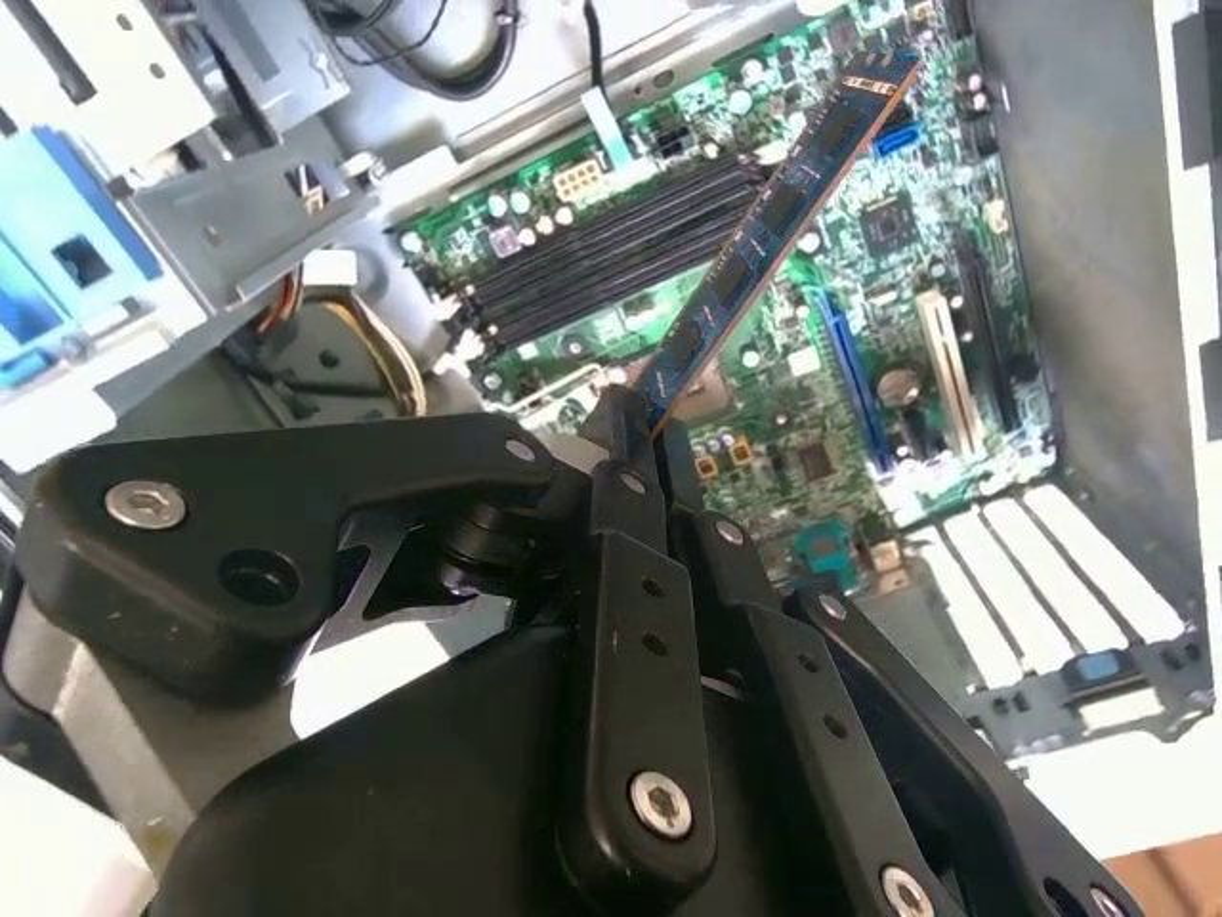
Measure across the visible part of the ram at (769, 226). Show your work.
Real size ~ 8.0 cm
Edge pixels: (646, 396), (898, 51)
Size in pixels = sqrt((898 - 646)**2 + (396 - 51)**2) = 427 px
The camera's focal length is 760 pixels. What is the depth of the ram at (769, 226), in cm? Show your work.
Distance from the camera = focal length * real size / size in pixels = 760 * 8.0 / 427 = 14.2 cm
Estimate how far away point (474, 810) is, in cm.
6.2
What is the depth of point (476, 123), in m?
0.321
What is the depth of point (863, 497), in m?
0.392
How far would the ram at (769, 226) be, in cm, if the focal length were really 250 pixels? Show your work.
Distance from the camera = focal length * real size / size in pixels = 250 * 8.0 / 427 = 4.7 cm
